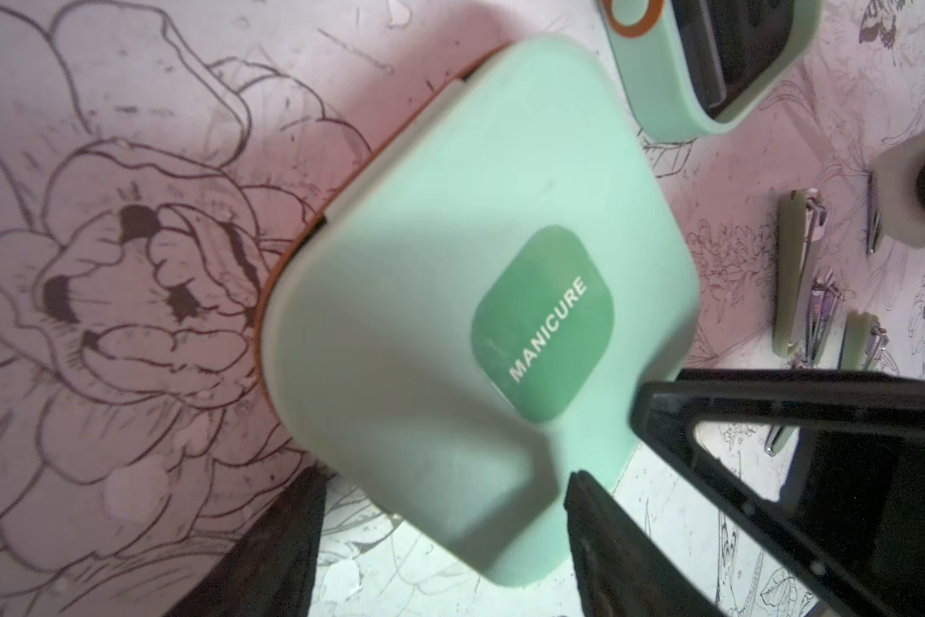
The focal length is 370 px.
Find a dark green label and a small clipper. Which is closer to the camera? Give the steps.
Dark green label: pixel (543, 322), depth ≈ 8.5 cm
Small clipper: pixel (801, 210), depth ≈ 17.9 cm
Compare the depths: 8.5 < 17.9
Closer to the camera: dark green label
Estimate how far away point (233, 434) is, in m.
0.085
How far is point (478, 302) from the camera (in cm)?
7.8
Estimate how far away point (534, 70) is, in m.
0.077
